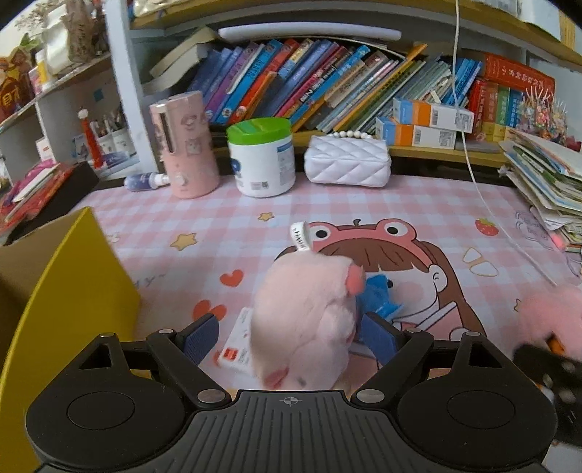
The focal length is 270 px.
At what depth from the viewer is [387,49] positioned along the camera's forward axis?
359 millimetres

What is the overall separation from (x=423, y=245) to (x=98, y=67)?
0.837 metres

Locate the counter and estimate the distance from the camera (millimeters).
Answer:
(218, 226), 350 millimeters

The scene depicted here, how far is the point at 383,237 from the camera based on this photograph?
307mm

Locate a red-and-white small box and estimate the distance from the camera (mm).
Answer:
(236, 346), 200 mm

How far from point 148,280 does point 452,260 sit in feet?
1.141

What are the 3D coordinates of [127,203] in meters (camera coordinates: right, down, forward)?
(-0.307, -0.088, 0.434)

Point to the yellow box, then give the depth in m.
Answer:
(73, 291), 0.147 m

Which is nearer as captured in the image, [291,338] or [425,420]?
[425,420]

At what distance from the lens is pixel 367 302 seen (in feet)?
0.696

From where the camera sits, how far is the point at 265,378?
0.149 meters

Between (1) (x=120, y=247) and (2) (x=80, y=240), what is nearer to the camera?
(2) (x=80, y=240)

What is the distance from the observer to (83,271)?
0.535ft

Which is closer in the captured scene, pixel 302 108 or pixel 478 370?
pixel 478 370

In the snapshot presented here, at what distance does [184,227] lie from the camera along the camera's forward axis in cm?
35.4

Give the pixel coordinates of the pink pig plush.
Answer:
[306, 317]

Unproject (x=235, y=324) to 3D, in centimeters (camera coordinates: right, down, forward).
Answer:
(-4.7, 6.1, 21.5)

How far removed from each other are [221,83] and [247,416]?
1.786 ft

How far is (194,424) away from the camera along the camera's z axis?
0.049 metres

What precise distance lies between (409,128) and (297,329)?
1.345 ft

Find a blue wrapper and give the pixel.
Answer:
(378, 298)

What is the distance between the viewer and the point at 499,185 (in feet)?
1.306
